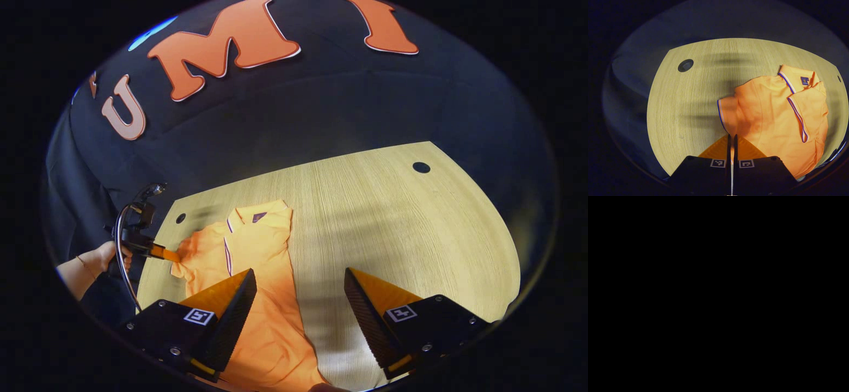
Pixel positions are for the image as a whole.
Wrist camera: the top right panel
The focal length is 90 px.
- Compare point (759, 50) with the shirt near (773, 119): which one is closer to the camera?
- the shirt near (773, 119)
- Is point (789, 69) nearer the camera than point (727, 50), or is it the reverse?
- point (789, 69)
- Length of the straight line joining point (727, 50) and the shirt near (773, 119)?
- about 26.6 cm
- Which sits further from the lens, point (741, 85) or point (721, 46)?
- point (721, 46)
- Camera distance of point (746, 114)?
- about 17.6 cm
